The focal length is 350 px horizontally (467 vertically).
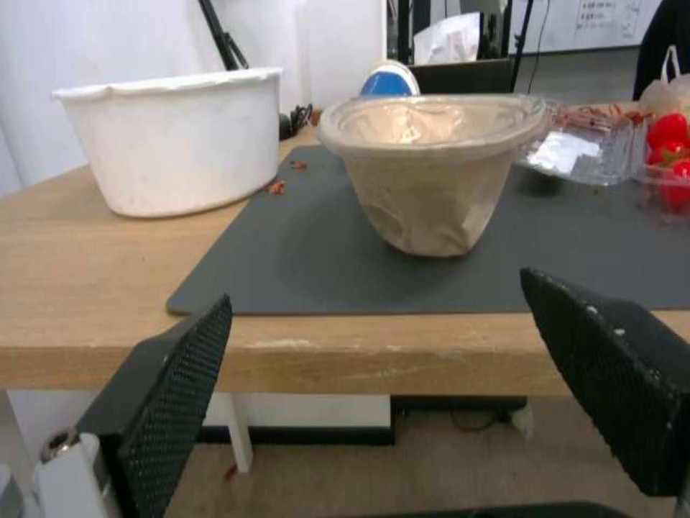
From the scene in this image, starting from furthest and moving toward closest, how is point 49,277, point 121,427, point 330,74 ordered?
point 330,74 > point 49,277 > point 121,427

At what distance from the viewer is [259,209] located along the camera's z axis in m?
0.338

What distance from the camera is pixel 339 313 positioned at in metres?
0.194

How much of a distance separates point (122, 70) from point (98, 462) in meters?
0.914

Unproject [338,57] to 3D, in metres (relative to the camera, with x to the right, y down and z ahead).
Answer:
(-0.010, -0.307, 0.703)

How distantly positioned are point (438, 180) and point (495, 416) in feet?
3.624

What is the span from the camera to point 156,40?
2.474 ft

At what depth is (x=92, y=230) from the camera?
1.079 feet

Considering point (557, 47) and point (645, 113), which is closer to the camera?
point (645, 113)

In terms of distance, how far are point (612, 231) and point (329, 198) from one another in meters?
0.230

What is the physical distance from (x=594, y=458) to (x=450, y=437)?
396mm

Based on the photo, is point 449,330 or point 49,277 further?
point 49,277

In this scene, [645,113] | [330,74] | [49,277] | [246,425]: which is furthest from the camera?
[246,425]

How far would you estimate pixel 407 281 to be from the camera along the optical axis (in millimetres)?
216

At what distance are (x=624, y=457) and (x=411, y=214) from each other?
0.143 m

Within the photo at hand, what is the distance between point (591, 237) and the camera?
0.806ft

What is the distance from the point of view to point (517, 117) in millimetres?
245

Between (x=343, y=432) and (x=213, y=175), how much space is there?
0.861 meters

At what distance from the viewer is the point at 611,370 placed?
78mm

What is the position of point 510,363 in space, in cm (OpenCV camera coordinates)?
(7.8, 3.6, 16.4)

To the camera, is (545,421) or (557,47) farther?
(557,47)

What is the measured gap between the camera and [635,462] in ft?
0.240

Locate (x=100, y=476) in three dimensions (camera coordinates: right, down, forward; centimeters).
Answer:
(-4.4, 2.9, 6.3)
